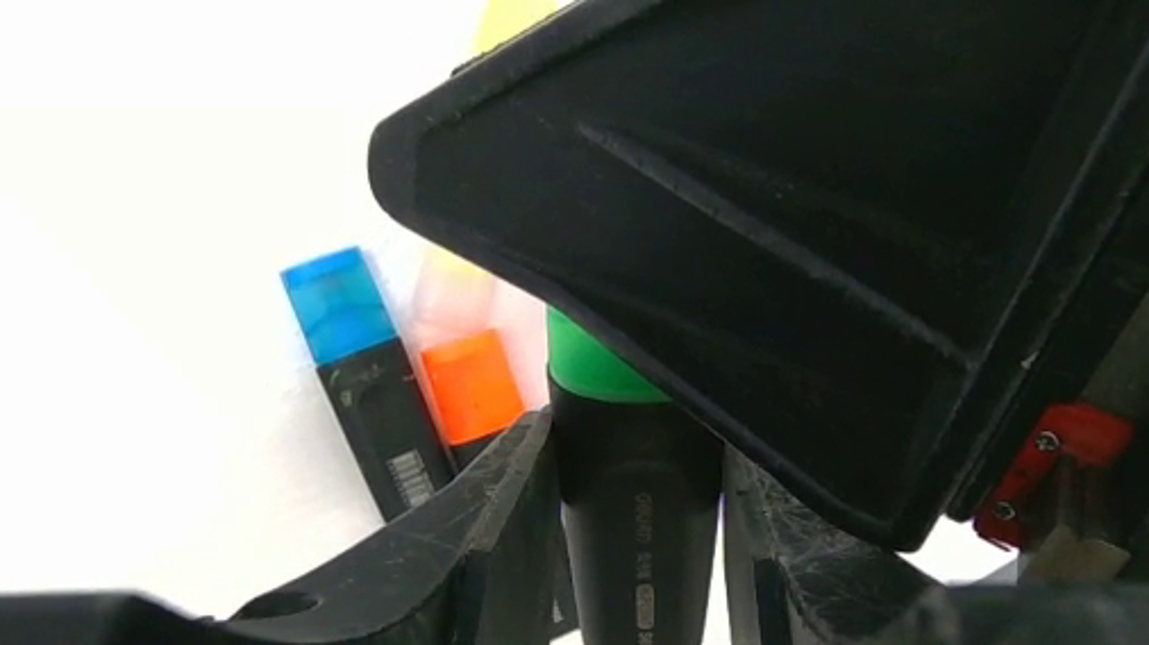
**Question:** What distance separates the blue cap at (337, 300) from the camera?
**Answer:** 28 centimetres.

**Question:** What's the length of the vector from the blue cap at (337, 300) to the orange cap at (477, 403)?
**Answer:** 5 centimetres.

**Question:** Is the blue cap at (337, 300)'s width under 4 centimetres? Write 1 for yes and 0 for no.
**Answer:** 1

